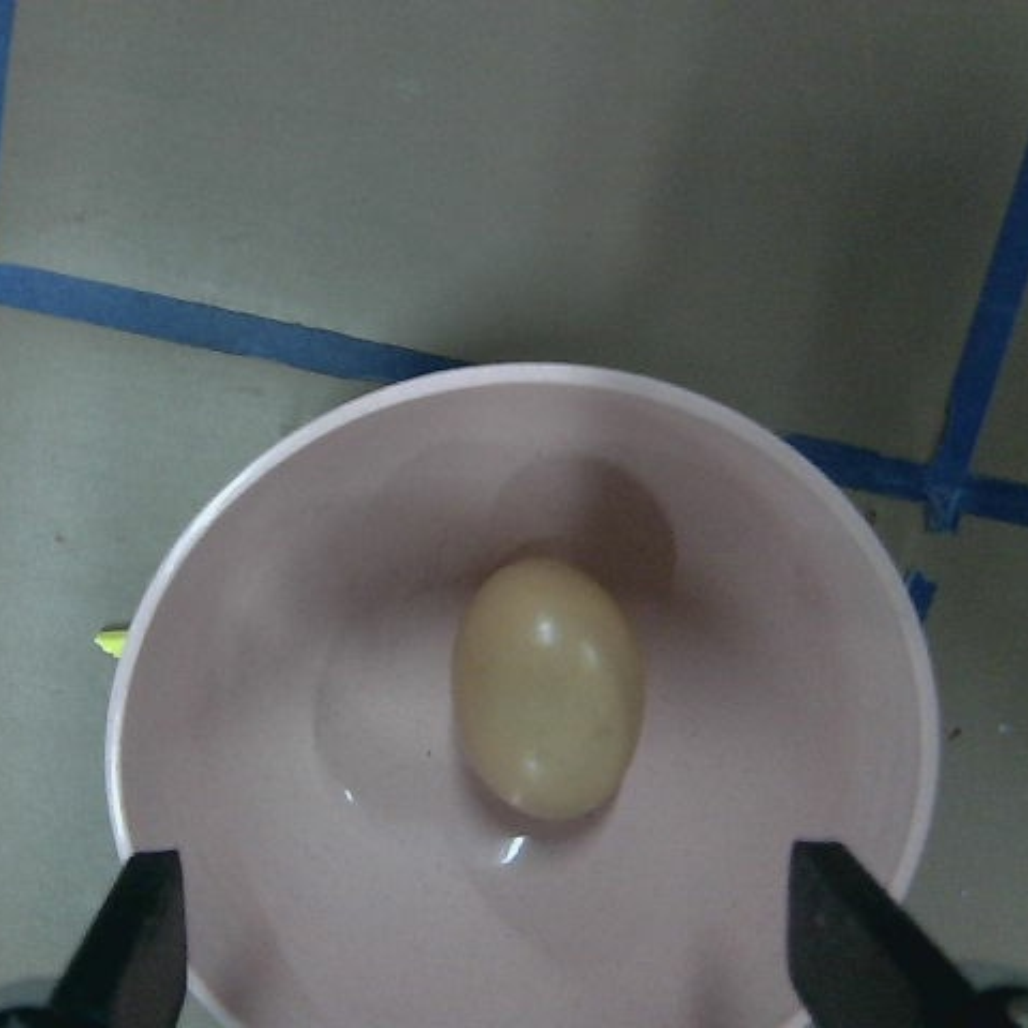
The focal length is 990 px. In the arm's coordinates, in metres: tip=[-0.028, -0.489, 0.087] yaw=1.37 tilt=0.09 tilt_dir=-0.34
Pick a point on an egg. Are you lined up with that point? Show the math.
Egg: at (547, 652)
Going straight down, the gripper lands at: (461, 720)
Gap right in the image ~ 0.018 m
Gap up in the image ~ 0.018 m
Image right, in the arm's axes = (cos(yaw), sin(yaw)) = (cos(1.37), sin(1.37)) = (0.199, 0.980)
Image up, in the arm's axes = (-sin(yaw), cos(yaw)) = (-0.980, 0.199)
Move = gap right * image right + gap up * image up = 0.018 * (0.199, 0.980) + 0.018 * (-0.980, 0.199) = (-0.014, 0.021) m
Goal = tip + move = (-0.028, -0.489) + (-0.014, 0.021) = (-0.042, -0.468) m
Distance to move = sqrt((-0.014)**2 + 0.021**2) = 0.025 m
Lined up (within 0.02 m)? 0.025 >= 0.02, so no
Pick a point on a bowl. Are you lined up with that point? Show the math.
Bowl: at (365, 889)
Going straight down, the gripper lands at: (461, 720)
Gap right in the image ~ -0.023 m
Gap up in the image ~ -0.043 m
Image right, in the arm's axes = (cos(yaw), sin(yaw)) = (cos(1.37), sin(1.37)) = (0.199, 0.980)
Image up, in the arm's axes = (-sin(yaw), cos(yaw)) = (-0.980, 0.199)
Move = gap right * image right + gap up * image up = -0.023 * (0.199, 0.980) + (-0.043) * (-0.980, 0.199) = (0.038, -0.031) m
Goal = tip + move = (-0.028, -0.489) + (0.038, -0.031) = (0.010, -0.520) m
Distance to move = sqrt(0.038**2 + (-0.031)**2) = 0.049 m
Lined up (within 0.02 m)? 0.049 >= 0.02, so no
